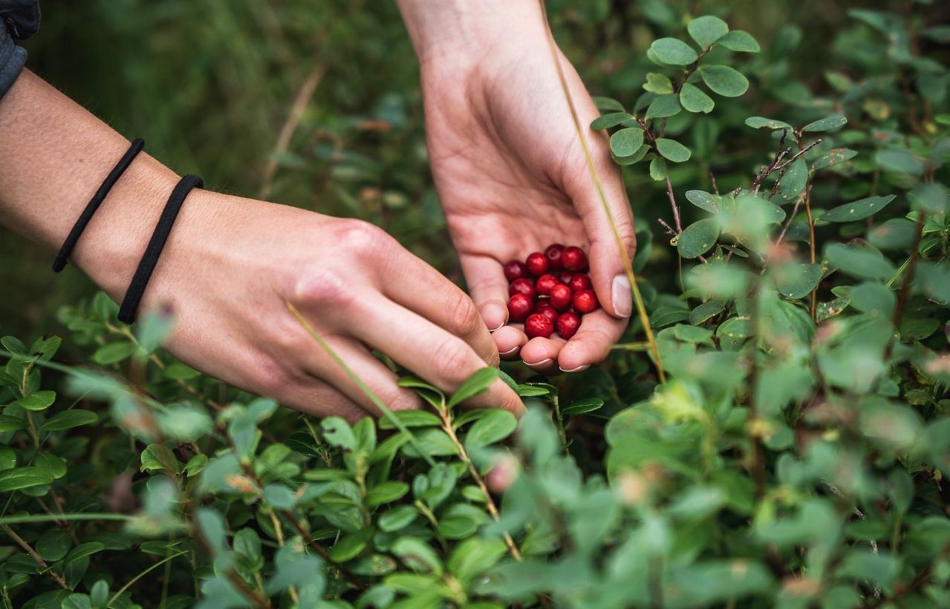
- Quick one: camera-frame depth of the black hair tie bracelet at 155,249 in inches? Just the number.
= 14.8
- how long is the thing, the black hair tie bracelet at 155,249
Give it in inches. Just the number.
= 2.2
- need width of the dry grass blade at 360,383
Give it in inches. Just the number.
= 0.1
